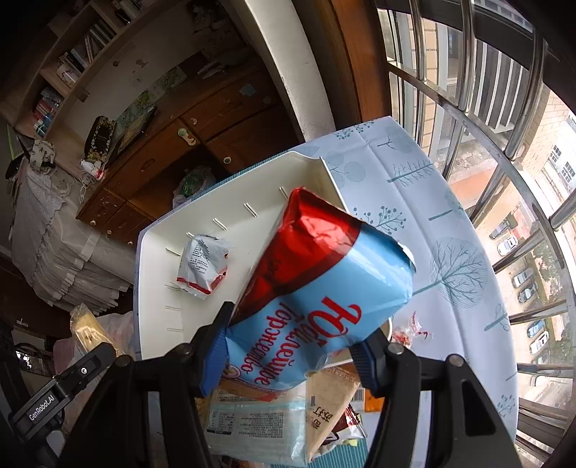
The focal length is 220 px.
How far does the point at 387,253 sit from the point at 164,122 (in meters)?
0.843

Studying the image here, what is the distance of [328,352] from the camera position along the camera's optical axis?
0.082 metres

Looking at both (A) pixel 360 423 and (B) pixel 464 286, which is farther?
(B) pixel 464 286

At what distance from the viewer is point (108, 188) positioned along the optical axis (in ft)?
2.373

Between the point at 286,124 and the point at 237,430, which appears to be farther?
the point at 286,124

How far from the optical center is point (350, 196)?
12.25 inches

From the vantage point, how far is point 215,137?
0.730m

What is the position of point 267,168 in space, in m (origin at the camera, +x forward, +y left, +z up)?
(0.278, 0.028, 0.105)

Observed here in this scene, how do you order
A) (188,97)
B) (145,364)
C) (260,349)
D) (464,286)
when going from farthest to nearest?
(188,97), (464,286), (260,349), (145,364)

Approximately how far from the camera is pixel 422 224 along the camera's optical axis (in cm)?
25.8

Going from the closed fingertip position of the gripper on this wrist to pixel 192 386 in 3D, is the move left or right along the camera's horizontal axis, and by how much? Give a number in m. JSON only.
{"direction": "left", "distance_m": 0.033}

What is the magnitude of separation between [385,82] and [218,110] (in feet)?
1.778

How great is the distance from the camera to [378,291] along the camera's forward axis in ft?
0.226

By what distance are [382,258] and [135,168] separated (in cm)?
97.9

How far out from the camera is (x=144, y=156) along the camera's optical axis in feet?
2.227

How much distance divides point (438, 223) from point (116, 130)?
1.564 m

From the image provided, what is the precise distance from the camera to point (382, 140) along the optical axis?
0.327 m

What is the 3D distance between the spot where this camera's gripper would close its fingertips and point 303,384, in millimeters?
138

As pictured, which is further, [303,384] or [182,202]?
[182,202]

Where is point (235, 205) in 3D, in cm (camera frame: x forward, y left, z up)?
(32.5, 8.1, 6.4)

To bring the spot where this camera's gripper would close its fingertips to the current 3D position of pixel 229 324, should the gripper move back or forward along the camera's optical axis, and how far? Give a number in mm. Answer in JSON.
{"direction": "back", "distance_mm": 40}

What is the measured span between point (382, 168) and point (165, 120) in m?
0.739

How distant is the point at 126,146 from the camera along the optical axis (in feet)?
2.091

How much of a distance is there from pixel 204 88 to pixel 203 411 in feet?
2.923

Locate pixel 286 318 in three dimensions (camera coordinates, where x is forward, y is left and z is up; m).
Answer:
(0.079, 0.001, -0.026)

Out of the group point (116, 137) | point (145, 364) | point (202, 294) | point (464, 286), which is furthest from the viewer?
point (116, 137)

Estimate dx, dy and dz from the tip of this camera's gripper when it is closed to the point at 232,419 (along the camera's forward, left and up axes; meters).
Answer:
(0.060, 0.065, -0.159)
